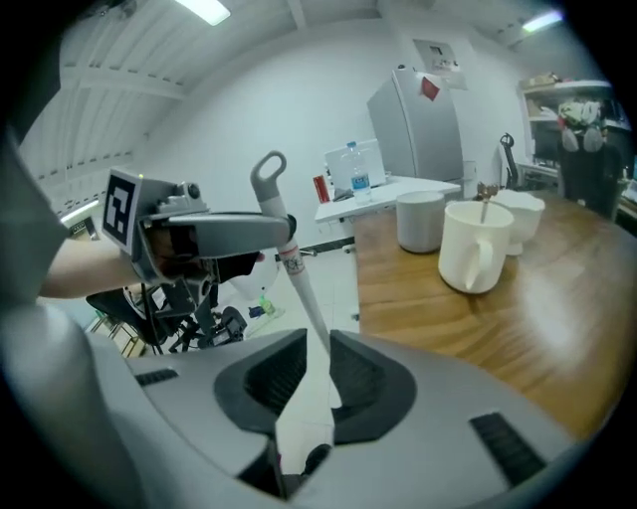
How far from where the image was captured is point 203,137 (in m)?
1.364

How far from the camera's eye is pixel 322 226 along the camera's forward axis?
185.1 cm

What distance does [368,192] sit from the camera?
511mm

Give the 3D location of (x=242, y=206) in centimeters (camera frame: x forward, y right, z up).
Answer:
(180.4, -100.5, 60.2)

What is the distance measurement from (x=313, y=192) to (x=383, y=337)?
1713 mm

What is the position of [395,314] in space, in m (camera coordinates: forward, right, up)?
(0.152, 0.088, -0.072)

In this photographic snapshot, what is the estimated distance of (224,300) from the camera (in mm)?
1706

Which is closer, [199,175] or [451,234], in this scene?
[451,234]

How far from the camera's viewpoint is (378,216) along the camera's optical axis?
0.448 meters

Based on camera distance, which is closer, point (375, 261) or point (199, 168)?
point (375, 261)

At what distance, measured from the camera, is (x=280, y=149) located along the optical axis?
4.724 ft

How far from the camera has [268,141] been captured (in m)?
1.401

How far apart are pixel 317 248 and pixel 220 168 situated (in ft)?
5.452

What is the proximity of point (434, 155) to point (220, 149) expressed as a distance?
7.355 ft

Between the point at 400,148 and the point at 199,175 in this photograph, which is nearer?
the point at 400,148

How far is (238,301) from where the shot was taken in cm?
161.8

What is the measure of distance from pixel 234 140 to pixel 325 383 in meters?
2.449
